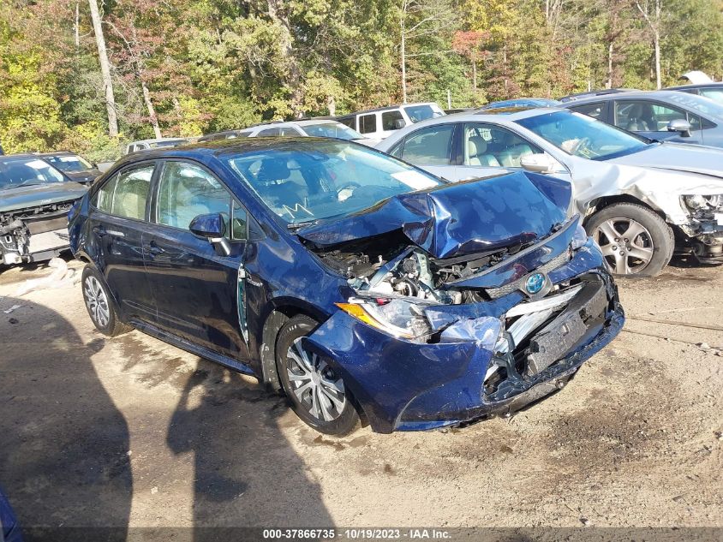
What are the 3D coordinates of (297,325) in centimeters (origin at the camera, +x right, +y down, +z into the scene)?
(-36, 31, 341)

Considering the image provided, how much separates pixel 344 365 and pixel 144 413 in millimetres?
1903

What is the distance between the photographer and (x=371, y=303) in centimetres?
304

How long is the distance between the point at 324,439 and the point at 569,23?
152ft

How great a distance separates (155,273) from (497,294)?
2.64 meters

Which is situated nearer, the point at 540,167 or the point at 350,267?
the point at 350,267

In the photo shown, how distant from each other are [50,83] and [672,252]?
3142cm

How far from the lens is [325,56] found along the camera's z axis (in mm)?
29671

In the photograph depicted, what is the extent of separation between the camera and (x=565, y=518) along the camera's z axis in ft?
8.84

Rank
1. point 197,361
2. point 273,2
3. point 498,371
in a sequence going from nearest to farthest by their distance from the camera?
point 498,371
point 197,361
point 273,2

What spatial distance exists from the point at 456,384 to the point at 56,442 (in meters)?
2.68

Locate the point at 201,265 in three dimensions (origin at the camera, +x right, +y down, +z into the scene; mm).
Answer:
(-1056, -34, 4023)

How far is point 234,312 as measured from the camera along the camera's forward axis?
3.87 meters

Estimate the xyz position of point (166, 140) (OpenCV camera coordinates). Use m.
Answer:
(-6.49, -4.33, 20.26)

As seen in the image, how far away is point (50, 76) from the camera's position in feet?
96.8

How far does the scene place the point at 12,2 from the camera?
97.1 feet

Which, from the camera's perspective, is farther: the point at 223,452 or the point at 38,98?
the point at 38,98

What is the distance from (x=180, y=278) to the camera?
4.25 meters

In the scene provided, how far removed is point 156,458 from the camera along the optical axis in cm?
361

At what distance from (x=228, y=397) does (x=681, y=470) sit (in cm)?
282

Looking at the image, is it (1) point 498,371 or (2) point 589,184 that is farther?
(2) point 589,184

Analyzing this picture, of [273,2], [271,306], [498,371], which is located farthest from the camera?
[273,2]

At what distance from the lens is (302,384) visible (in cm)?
356
